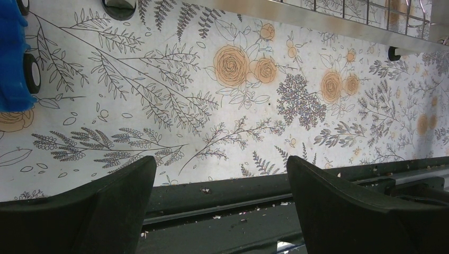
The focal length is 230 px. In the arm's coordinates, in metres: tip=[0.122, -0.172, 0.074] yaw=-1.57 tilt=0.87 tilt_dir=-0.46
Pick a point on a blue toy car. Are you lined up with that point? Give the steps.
Blue toy car: at (19, 67)
Going straight down, the gripper lands at: (188, 141)
Offset right in the image ~ -0.108 m
Offset up in the image ~ 0.055 m
Image right, in the arm's axes = (cos(yaw), sin(yaw)) = (cos(-1.57), sin(-1.57)) = (0.001, -1.000)
Image up, in the arm's axes = (-sin(yaw), cos(yaw)) = (1.000, 0.001)
Move = offset right * image right + offset up * image up = -0.108 * (0.001, -1.000) + 0.055 * (1.000, 0.001) = (0.055, 0.108) m
Goal = tip + move = (0.122, -0.172) + (0.055, 0.108) = (0.177, -0.064) m
Length of the move = sqrt(0.055**2 + 0.108**2) = 0.121 m
Lined up (within 0.02 m)? 0.121 >= 0.02, so no
